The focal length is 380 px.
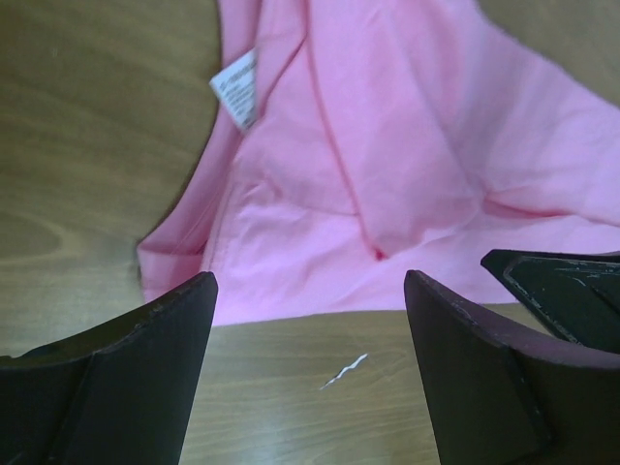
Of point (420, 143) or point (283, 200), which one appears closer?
point (283, 200)

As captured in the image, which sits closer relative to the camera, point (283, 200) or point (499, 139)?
point (283, 200)

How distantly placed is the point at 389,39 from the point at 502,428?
8.32 inches

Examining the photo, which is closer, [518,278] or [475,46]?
[518,278]

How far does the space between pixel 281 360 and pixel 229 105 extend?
0.570ft

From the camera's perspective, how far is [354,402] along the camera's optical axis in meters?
0.323

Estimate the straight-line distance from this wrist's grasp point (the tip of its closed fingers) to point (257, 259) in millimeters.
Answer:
83

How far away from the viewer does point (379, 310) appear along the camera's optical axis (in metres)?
0.302

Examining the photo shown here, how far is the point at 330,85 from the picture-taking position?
0.678 feet

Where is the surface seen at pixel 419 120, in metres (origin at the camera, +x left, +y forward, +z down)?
(-0.071, 0.249, -0.071)

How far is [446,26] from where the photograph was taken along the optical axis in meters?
0.243

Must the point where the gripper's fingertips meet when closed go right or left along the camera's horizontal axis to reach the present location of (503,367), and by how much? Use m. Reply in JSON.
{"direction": "right", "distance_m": 0.040}

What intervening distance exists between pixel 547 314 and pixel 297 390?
18.4 centimetres

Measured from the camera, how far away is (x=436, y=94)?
0.258 meters

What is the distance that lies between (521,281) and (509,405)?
0.117 meters

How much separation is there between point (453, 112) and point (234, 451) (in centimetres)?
29.5

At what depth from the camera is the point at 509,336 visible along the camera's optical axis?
0.274 ft

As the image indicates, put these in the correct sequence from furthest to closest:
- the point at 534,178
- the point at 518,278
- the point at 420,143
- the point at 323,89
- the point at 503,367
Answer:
the point at 534,178, the point at 420,143, the point at 323,89, the point at 518,278, the point at 503,367

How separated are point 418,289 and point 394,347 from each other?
0.215m

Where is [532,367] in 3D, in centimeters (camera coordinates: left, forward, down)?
(-3.8, 6.4, 2.4)

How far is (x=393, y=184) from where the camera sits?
0.840 feet

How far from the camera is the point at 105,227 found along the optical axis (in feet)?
0.608

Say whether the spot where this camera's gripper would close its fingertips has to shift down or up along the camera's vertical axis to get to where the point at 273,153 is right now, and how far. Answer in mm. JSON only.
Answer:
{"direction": "up", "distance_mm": 58}

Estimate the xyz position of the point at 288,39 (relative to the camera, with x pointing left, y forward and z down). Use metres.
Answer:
(0.012, 0.194, -0.097)

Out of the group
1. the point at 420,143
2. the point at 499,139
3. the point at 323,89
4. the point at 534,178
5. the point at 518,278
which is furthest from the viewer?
the point at 534,178

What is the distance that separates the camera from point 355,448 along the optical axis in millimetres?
344

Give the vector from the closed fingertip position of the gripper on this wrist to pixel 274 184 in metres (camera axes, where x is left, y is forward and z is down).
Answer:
(0.019, 0.063, -0.043)
